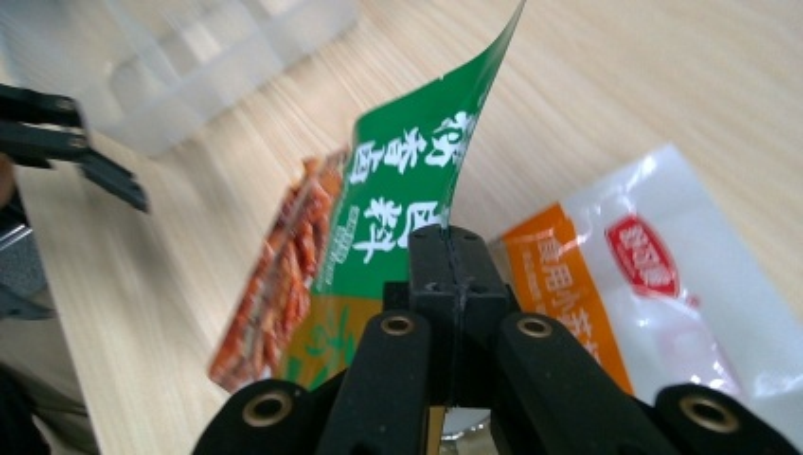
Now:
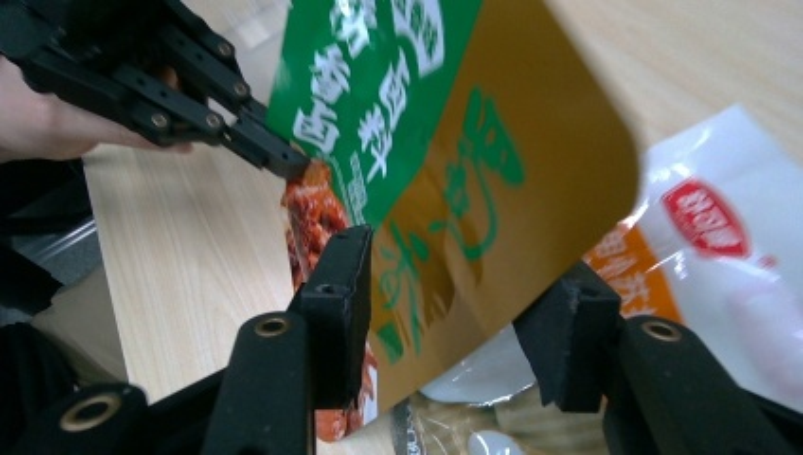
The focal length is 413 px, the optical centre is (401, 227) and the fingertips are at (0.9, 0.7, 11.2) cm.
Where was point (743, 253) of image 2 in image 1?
[674, 291]
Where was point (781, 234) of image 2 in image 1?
[705, 277]
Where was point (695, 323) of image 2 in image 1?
[630, 359]
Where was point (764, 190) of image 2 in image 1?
[691, 232]
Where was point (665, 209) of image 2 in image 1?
[609, 244]
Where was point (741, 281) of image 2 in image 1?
[671, 320]
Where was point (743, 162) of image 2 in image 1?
[674, 202]
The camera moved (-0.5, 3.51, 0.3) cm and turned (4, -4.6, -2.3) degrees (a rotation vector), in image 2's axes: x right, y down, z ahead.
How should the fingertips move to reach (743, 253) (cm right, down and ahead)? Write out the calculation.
In image 1: (674, 291)
Lens distortion: small
Corrected for the turn = (674, 291) rotated by (-4, 4.6, 2.3) degrees = (725, 338)
Parallax in y = 338 - 253 = 85 px
Pixels from centre = 338 - 227 = 111 px
Depth = (focal length * move down - pixels from centre * move ahead) / parallax = (413 * 3.51 - 111 * 0.3) / 85 = (1449.63 - 33.3) / 85 = 1416.33 / 85 = 16.7 cm
Right of the camera ~ 14.0 cm
Down from the camera ~ 1.0 cm
From the fingertips = (right, down, depth) - fingertips = (14.0, 1.0, 16.7) - (0.9, 0.7, 11.2) = (13.1, 0.3, 5.5) cm
Would closing now pinch that exact spot? no
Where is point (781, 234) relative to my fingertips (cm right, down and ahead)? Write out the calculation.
In image 1: (705, 277)
Lens distortion: small
Corrected for the turn = (705, 277) rotated by (-4, 4.6, 2.3) degrees = (761, 325)
Parallax in y = 325 - 234 = 91 px
Pixels from centre = 325 - 227 = 98 px
Depth = (focal length * move down - pixels from centre * move ahead) / parallax = (413 * 3.51 - 98 * 0.3) / 91 = (1449.63 - 29.4) / 91 = 1420.23 / 91 = 15.6 cm
Right of the camera ~ 14.5 cm
Down from the camera ~ 0.3 cm
From the fingertips = (right, down, depth) - fingertips = (14.5, 0.3, 15.6) - (0.9, 0.7, 11.2) = (13.6, -0.4, 4.4) cm
Would closing now pinch that exact spot? no
